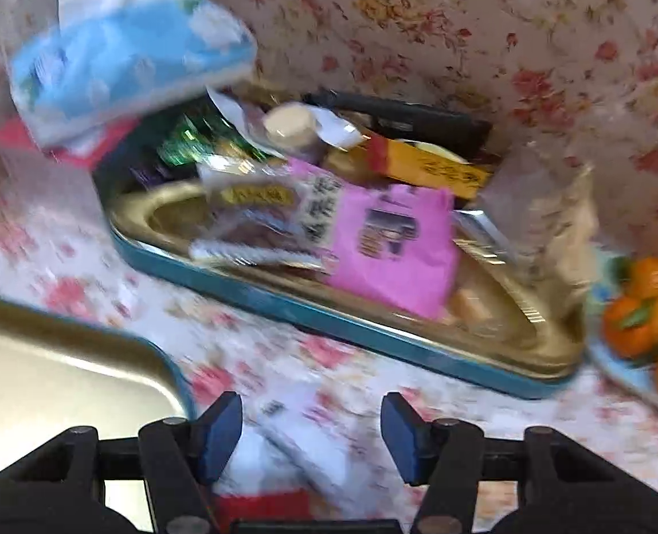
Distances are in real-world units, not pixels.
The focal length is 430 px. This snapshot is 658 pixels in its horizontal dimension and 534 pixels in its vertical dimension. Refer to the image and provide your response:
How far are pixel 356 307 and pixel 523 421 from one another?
112 mm

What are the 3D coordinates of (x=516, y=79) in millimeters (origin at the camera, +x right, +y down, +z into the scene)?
(133, -134, 262)

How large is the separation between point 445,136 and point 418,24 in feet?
0.278

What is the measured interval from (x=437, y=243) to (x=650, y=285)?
0.193 meters

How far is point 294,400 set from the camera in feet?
0.618

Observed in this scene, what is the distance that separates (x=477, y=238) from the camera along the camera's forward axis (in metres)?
0.232

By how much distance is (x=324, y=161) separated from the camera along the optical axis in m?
0.269

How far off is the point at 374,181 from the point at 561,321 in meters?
0.139

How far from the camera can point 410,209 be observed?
22.8 centimetres

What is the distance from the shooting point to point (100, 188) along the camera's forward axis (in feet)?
0.756

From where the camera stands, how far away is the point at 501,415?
8.10 inches

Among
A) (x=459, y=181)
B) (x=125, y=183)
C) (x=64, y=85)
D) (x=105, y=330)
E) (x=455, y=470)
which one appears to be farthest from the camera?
(x=459, y=181)

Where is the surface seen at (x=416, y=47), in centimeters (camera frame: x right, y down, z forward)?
(6.4, -16.1, 27.9)

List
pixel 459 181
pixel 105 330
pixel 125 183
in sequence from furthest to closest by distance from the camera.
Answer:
pixel 459 181 → pixel 125 183 → pixel 105 330

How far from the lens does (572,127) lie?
0.268 metres

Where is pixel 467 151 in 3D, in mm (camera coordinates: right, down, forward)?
(102, -86, 296)

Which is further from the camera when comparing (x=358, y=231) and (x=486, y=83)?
(x=486, y=83)

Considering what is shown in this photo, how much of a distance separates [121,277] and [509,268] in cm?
22.7

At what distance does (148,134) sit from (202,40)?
72 mm

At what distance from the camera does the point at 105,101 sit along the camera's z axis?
0.217m

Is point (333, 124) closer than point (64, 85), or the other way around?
point (64, 85)

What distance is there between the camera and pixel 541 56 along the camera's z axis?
23.5 cm

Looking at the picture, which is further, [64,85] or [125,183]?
[125,183]
